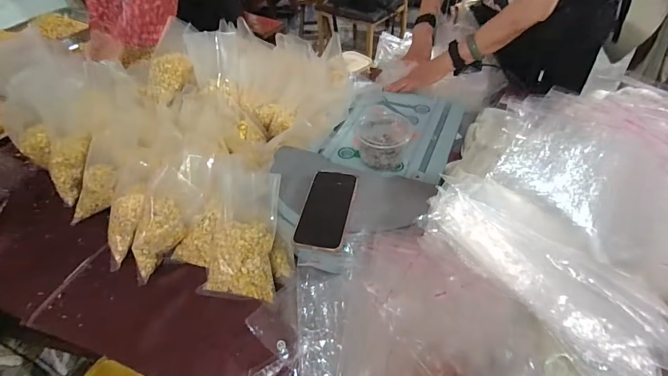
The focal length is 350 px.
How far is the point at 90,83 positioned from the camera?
2.595 feet

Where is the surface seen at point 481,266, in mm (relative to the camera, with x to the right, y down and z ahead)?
(180, 95, 425)

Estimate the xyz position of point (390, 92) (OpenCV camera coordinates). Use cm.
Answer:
(14.4, -24.6, 89.2)

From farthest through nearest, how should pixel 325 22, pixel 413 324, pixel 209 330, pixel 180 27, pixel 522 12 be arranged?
1. pixel 325 22
2. pixel 180 27
3. pixel 522 12
4. pixel 209 330
5. pixel 413 324

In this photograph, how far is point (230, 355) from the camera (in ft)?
1.851

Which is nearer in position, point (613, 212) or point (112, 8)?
point (613, 212)

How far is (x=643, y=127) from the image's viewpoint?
1.540 ft

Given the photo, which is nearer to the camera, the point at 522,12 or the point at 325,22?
the point at 522,12

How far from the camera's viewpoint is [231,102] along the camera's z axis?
0.749 meters

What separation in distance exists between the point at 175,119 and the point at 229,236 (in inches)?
11.98

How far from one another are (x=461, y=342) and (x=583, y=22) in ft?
2.694

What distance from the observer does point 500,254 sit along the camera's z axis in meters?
0.414

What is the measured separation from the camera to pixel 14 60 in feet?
3.374

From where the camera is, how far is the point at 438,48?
1.013 meters

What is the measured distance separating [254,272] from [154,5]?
2.543 feet

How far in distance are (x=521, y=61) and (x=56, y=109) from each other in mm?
1103

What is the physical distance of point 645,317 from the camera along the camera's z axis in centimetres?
31.8

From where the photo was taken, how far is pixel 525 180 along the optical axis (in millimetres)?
553

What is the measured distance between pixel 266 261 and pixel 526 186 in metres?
0.439

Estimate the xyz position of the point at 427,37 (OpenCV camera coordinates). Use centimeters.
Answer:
(26.6, -43.0, 99.3)

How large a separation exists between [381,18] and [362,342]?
1.821 m

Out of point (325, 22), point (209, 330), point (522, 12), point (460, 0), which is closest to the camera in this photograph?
point (209, 330)

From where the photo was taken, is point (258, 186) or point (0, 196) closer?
point (258, 186)
